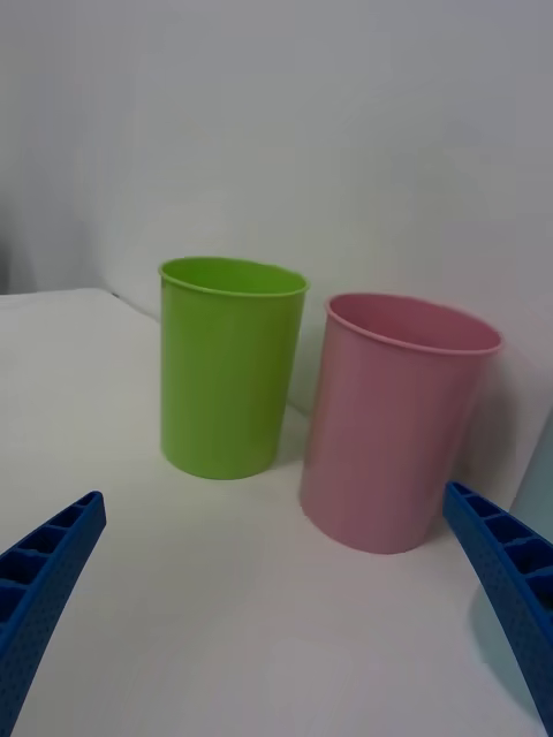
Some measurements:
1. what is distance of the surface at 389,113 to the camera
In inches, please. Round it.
The depth is 19 inches.
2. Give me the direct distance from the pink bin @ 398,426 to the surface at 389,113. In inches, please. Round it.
Roughly 13 inches.
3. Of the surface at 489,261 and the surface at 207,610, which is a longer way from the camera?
The surface at 489,261 is deeper.
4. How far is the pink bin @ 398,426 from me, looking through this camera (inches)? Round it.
Roughly 15 inches from the viewpoint.
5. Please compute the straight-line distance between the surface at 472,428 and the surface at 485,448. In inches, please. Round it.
My estimate is 1 inch.
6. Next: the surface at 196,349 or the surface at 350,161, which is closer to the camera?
Pretty sure it's the surface at 196,349.
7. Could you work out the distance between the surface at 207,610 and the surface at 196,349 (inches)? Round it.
Somewhere around 9 inches.
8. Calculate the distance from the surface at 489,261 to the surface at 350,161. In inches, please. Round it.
Best guess: 8 inches.
